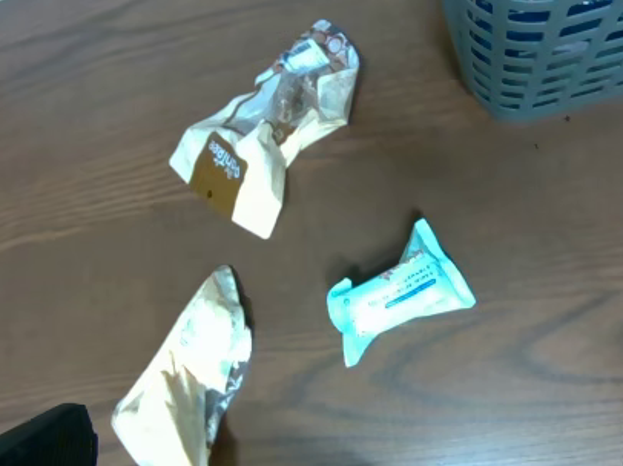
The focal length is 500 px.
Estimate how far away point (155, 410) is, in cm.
42.5
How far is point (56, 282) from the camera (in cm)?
54.4
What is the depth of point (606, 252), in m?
0.428
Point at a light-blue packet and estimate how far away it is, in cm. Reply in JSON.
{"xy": [422, 288], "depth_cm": 41.5}
